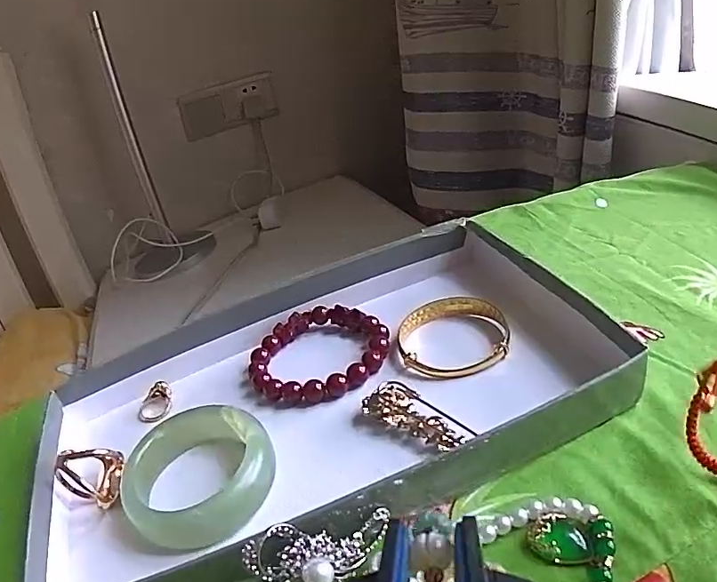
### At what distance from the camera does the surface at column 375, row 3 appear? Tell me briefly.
Measured from the camera, the surface at column 375, row 3 is 96.0 cm away.

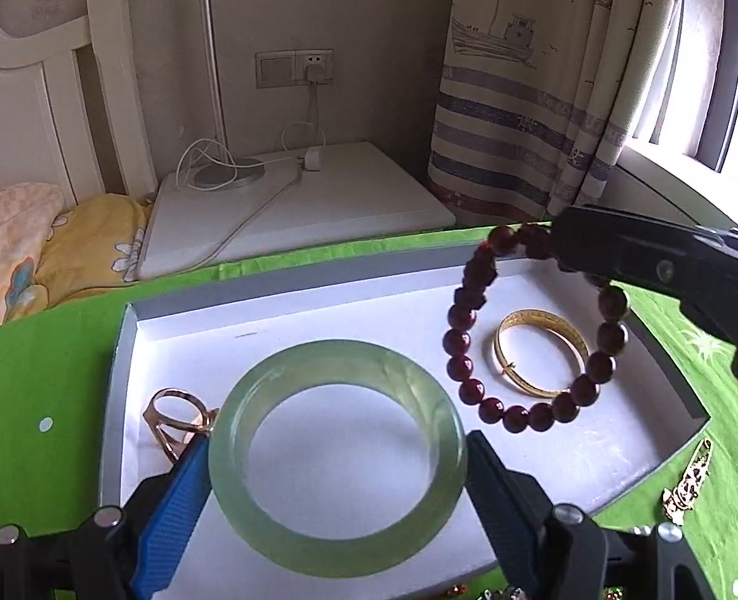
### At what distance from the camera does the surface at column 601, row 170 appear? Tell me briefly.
Measured from the camera, the surface at column 601, row 170 is 46.6 cm away.

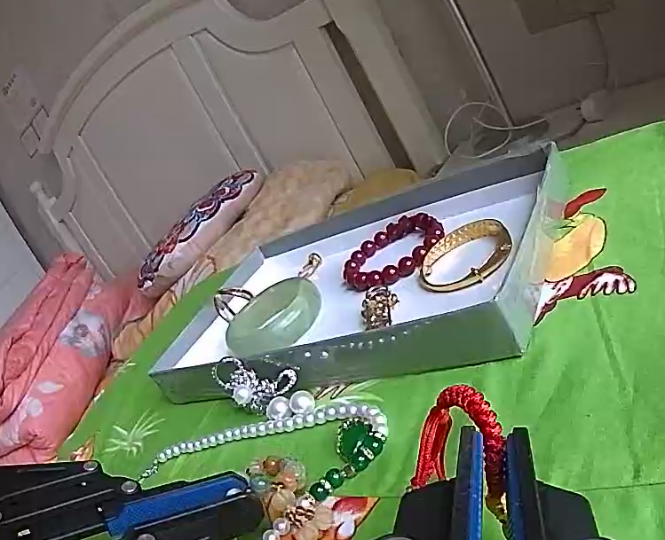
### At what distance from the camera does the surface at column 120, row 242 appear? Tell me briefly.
Measured from the camera, the surface at column 120, row 242 is 182.2 cm away.

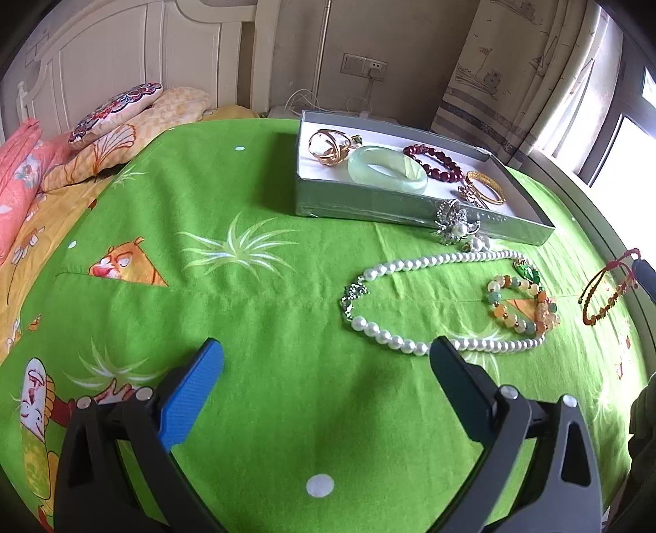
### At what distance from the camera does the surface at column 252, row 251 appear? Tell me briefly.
Measured from the camera, the surface at column 252, row 251 is 15.4 cm away.

